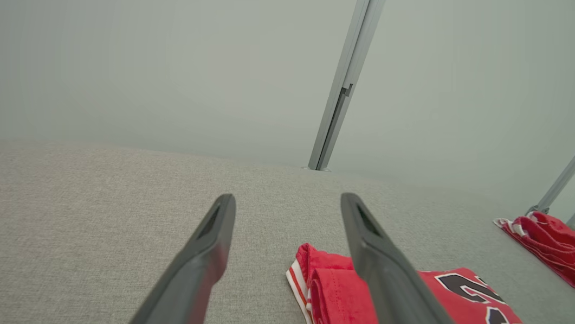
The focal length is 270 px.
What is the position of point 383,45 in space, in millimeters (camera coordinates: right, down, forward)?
(240, -292, 663)

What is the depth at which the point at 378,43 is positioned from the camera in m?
0.66

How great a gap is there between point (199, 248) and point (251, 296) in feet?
0.56

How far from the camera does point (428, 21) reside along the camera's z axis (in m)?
0.65

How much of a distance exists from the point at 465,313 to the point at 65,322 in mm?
298

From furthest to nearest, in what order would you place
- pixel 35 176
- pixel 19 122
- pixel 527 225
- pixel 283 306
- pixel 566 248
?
pixel 19 122 > pixel 527 225 > pixel 566 248 > pixel 35 176 > pixel 283 306

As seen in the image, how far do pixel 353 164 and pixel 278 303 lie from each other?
635mm

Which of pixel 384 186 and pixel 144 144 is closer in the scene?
pixel 384 186

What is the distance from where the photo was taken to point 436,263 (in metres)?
0.31

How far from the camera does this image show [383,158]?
2.680ft

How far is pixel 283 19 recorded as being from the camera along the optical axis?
591 mm

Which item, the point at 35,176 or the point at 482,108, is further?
the point at 482,108

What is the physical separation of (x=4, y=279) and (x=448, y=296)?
0.36 meters

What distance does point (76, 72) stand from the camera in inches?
22.25

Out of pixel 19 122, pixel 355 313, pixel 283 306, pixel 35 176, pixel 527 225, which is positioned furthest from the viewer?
pixel 19 122

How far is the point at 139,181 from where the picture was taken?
0.34 meters

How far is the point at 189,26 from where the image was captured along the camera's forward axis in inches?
22.28

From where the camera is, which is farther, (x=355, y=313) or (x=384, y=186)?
(x=384, y=186)

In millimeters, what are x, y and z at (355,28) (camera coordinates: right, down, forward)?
(162, -316, 630)

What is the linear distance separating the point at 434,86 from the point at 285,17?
1.468ft

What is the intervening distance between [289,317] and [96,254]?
0.568 ft

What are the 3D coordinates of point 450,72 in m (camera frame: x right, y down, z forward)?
(0.443, -0.243, 0.714)

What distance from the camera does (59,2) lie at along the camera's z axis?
500mm
